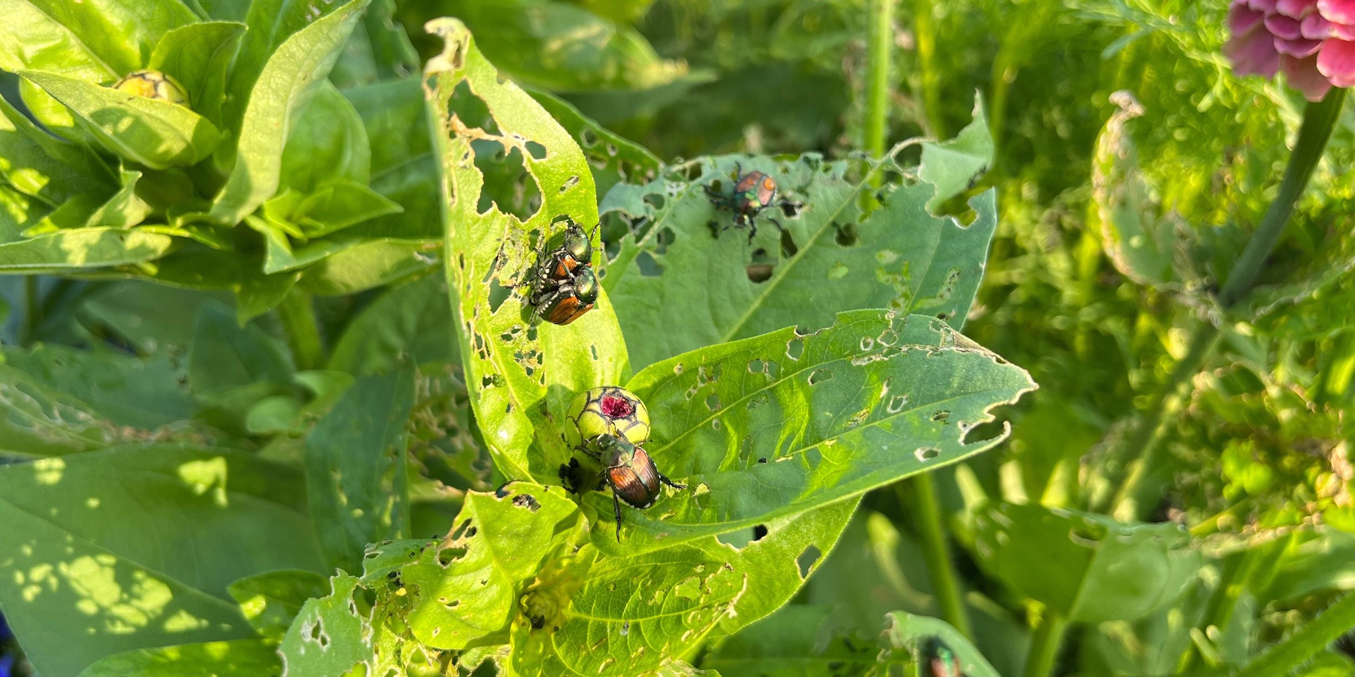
Question: Which object is longer along its longest side, the leaf with holes near 503,259 or the japanese beetle near 627,474?
Answer: the leaf with holes

Question: From this vantage point, how far off is the plant stem near 1233,287?
Answer: 27.5 cm

Question: Tell me how far into the scene the leaf with holes near 503,259 sits, measured from the camera.
Answer: 18.9 cm

Question: From this vantage point, how far off is the japanese beetle near 627,474?
Answer: 18.5 cm

